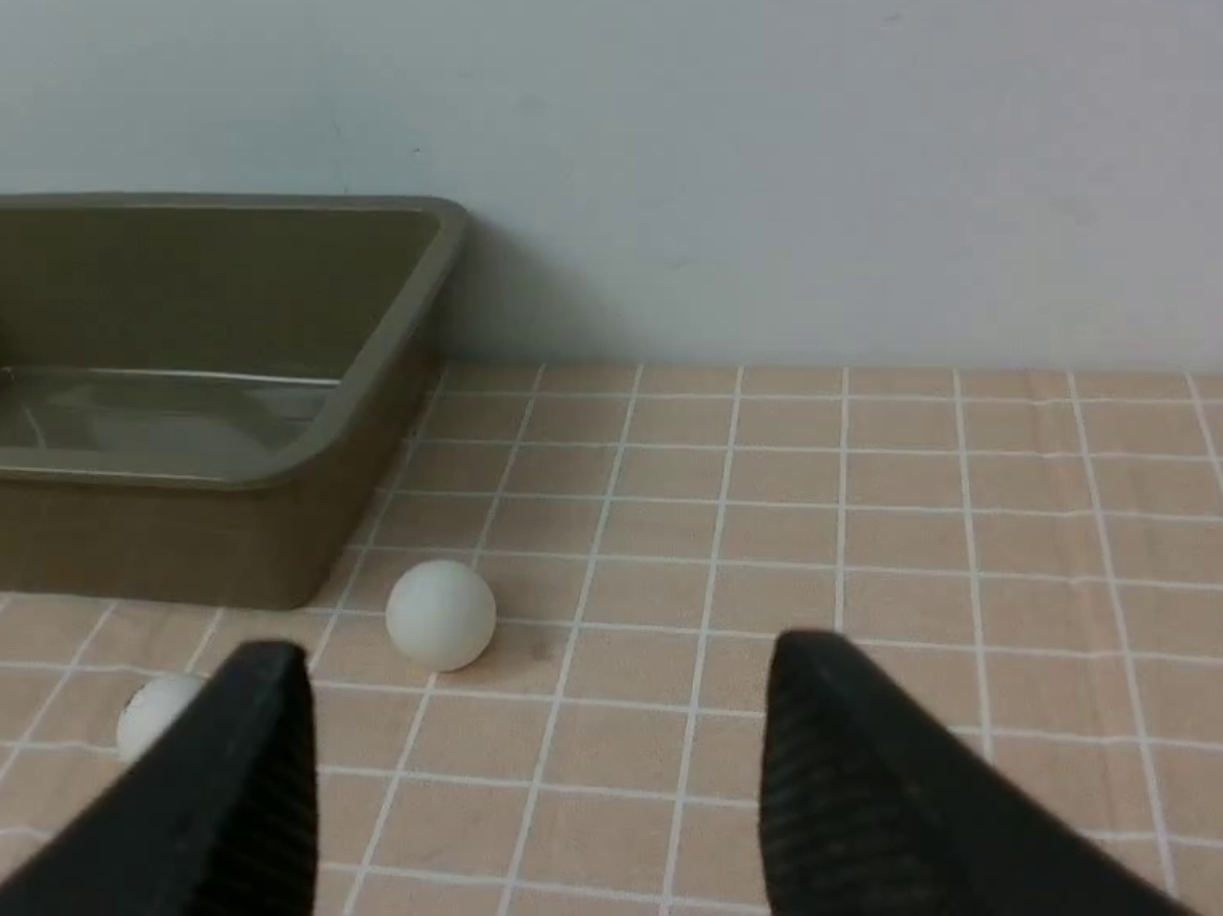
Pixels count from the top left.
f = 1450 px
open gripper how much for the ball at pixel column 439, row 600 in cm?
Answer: 3.9
